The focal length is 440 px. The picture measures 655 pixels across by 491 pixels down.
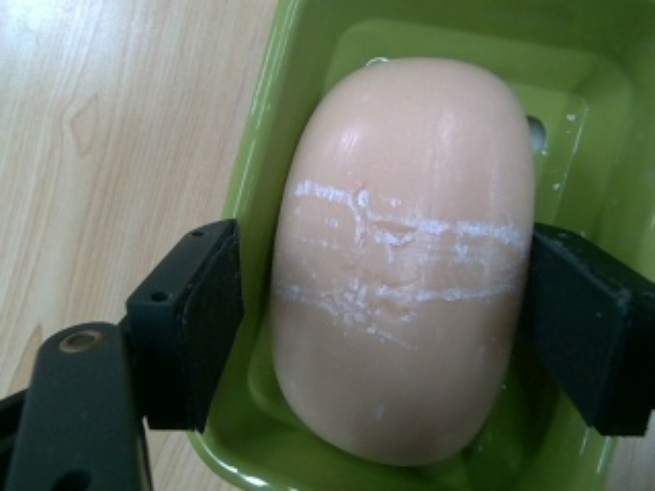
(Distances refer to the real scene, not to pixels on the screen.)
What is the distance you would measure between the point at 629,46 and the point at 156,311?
115 millimetres

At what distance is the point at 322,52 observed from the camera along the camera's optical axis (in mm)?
109

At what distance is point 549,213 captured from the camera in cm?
12.0

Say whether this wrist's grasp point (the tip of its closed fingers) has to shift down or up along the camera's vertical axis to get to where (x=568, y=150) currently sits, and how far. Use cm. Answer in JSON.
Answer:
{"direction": "up", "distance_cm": 3.2}

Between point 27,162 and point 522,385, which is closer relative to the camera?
point 522,385

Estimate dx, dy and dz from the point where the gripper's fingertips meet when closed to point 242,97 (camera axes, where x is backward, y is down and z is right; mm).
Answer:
(-33, -55, -39)

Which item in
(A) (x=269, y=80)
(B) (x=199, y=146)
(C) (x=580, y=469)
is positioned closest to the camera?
(C) (x=580, y=469)

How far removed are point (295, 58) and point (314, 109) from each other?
1.3 centimetres

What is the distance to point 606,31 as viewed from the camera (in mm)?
101

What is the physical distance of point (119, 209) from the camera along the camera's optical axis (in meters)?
0.16

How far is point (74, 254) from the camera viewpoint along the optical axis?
16.2 cm

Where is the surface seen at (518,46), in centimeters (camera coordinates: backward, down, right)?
(-11.6, -5.3, 5.1)

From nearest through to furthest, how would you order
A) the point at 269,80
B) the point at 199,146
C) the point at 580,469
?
the point at 580,469 → the point at 269,80 → the point at 199,146

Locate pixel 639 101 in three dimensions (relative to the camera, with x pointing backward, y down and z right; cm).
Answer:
(-10.2, -3.4, 7.3)

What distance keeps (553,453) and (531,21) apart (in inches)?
4.06

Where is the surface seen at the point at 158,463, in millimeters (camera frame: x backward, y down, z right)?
(-149, 74, -57)

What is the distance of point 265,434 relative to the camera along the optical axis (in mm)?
98

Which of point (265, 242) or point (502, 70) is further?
point (502, 70)

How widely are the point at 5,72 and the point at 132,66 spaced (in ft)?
0.19

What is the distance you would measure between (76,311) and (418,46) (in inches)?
5.78

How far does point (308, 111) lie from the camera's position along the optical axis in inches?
3.94

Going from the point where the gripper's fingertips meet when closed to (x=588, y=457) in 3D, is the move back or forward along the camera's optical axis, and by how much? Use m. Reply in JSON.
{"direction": "back", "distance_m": 0.033}

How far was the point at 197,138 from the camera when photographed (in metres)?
0.15

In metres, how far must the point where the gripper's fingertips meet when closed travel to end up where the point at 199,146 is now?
0.08

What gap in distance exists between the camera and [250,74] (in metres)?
0.14

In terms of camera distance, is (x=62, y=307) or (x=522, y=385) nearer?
(x=522, y=385)

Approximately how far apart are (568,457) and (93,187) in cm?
16.5
